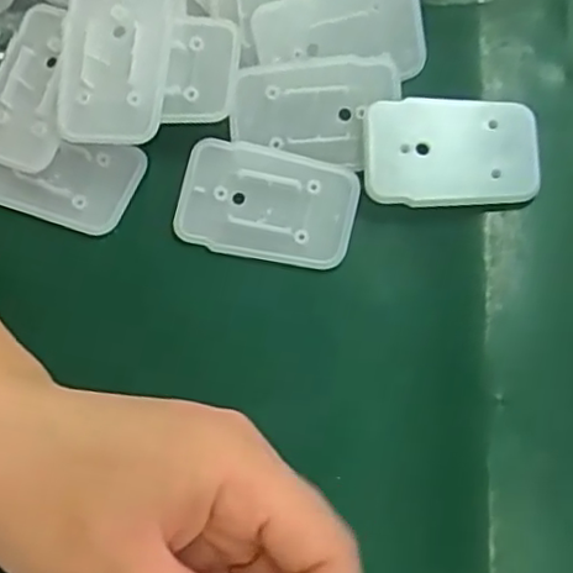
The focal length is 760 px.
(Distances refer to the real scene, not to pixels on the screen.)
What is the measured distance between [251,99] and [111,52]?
0.059 metres

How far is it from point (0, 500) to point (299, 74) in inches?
7.76

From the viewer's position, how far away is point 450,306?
28.6 cm

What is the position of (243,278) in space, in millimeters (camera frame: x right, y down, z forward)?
(-17, -3, 303)

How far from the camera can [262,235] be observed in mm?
299

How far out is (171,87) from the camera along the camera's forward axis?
306 millimetres

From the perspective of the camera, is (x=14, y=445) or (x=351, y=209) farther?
(x=351, y=209)

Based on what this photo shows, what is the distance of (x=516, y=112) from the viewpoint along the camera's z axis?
0.975 feet

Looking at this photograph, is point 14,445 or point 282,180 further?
point 282,180

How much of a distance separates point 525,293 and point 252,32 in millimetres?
149

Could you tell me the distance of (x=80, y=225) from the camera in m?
0.311

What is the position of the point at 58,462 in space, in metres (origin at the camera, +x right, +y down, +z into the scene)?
(-0.054, 0.042, 0.180)

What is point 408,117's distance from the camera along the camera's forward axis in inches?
11.74

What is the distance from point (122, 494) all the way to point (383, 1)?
216mm

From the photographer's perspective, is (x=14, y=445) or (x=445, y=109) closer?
(x=14, y=445)

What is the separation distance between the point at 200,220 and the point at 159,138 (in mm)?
38

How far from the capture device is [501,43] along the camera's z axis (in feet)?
1.037

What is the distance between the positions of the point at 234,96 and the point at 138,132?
41 mm

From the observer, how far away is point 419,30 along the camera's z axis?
312 mm

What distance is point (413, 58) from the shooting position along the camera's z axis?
0.315m

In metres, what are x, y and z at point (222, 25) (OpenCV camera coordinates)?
(-0.025, -0.105, 0.307)
